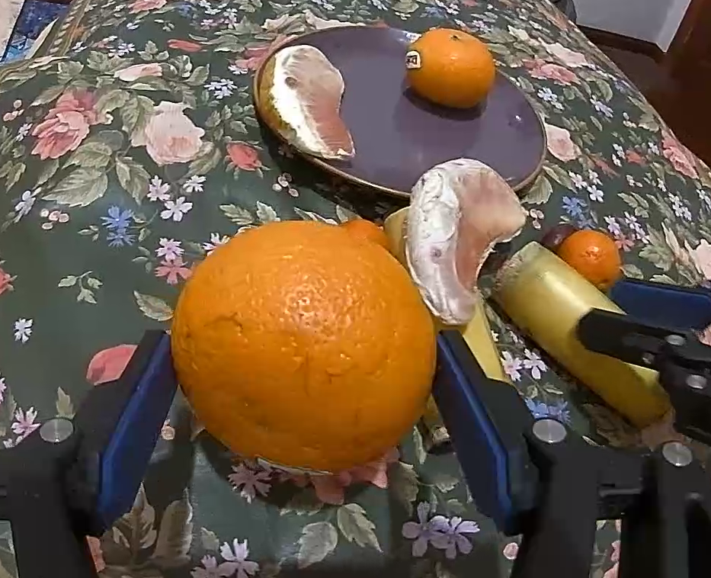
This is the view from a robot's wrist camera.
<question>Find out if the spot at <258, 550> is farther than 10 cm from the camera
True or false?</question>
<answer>True.</answer>
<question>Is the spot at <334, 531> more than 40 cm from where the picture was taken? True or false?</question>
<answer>False.</answer>
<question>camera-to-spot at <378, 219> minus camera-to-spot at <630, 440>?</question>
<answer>5.9 cm.</answer>
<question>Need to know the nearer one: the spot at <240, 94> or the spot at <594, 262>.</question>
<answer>The spot at <594, 262>.</answer>
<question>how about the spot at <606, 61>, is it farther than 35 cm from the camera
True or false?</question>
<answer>True.</answer>
